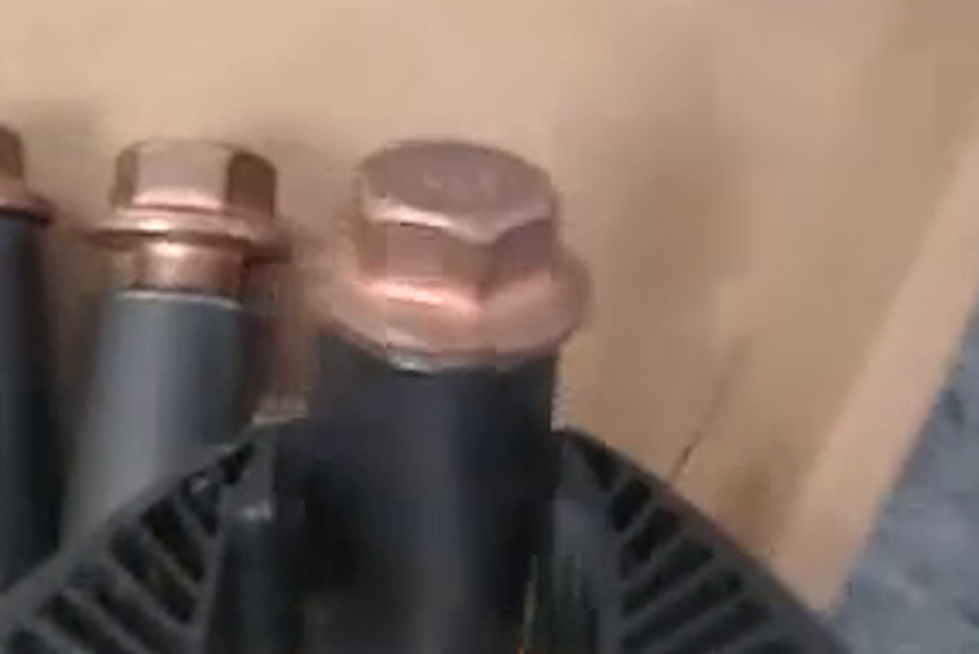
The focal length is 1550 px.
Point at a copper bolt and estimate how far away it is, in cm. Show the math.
Location: (193, 224)
Endpoints: (110, 207), (277, 224)
Size in the image = √((277 − 110)² + (224 − 207)²) = 168 px
Physical size ≈ 1.8 cm
Depth = focal length × physical size ÷ size in the image = 1550 × 1.8 ÷ 168 = 16.6 cm
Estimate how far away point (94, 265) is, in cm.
18.0
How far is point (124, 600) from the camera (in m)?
0.102
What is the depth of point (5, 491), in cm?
15.8
